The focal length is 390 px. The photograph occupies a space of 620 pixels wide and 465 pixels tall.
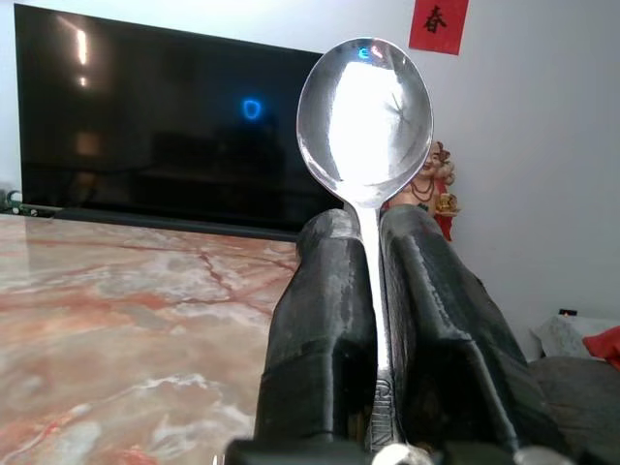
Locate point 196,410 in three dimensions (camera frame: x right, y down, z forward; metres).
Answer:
(-0.102, 0.160, 0.345)

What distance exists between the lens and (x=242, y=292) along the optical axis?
0.60m

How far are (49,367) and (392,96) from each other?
420 millimetres

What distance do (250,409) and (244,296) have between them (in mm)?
247

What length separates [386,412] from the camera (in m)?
0.07

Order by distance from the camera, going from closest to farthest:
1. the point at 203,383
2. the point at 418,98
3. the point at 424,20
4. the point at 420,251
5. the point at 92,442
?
the point at 420,251, the point at 418,98, the point at 92,442, the point at 203,383, the point at 424,20

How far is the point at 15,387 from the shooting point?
347 millimetres

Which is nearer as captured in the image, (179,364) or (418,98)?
(418,98)

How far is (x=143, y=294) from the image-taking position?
55.7 cm

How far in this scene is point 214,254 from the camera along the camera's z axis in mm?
768

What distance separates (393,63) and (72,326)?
0.48 meters

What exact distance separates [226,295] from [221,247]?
25.0cm

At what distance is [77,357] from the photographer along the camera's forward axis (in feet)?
1.30

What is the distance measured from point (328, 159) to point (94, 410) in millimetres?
336

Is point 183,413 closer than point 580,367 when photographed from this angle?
Yes

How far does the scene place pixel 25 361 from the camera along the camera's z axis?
1.249 feet

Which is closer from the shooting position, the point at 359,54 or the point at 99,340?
the point at 359,54

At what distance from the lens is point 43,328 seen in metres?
0.44

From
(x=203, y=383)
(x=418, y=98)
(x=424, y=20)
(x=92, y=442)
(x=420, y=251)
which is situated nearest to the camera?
(x=420, y=251)

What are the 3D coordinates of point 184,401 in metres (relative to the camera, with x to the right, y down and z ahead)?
(-0.115, 0.157, 0.354)

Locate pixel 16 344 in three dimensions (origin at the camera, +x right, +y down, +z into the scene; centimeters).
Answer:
(-30.9, 12.0, 40.7)

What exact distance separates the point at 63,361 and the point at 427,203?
1.10 metres

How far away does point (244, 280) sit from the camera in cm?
64.9
